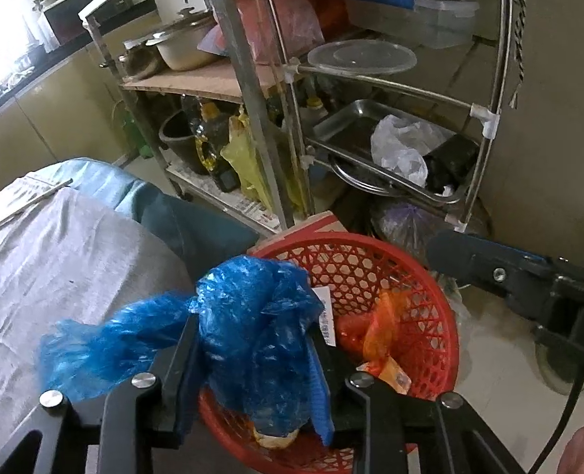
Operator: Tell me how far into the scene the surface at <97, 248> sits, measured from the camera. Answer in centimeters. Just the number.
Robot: 28.2
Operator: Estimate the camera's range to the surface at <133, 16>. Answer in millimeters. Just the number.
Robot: 1146
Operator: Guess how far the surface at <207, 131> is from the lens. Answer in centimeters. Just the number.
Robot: 77.5
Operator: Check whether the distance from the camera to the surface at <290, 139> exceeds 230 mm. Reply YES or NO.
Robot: YES
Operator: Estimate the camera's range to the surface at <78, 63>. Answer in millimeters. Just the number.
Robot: 1053
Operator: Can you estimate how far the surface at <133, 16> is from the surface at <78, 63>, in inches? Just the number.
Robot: 15.3
